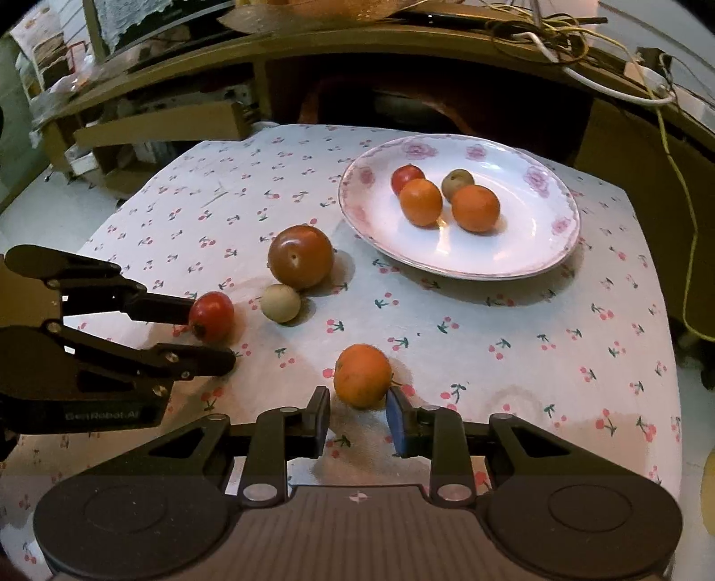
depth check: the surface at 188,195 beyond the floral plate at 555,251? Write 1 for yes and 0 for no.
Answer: 1
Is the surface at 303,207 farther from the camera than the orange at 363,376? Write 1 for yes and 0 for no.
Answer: 1
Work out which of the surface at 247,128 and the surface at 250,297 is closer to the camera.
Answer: Should be the surface at 250,297.
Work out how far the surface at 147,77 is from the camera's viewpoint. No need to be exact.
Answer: Roughly 13 inches from the viewpoint.
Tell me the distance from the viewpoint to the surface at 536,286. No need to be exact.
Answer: Estimated at 8 inches.
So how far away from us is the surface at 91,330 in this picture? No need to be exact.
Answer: Depth: 8 inches.
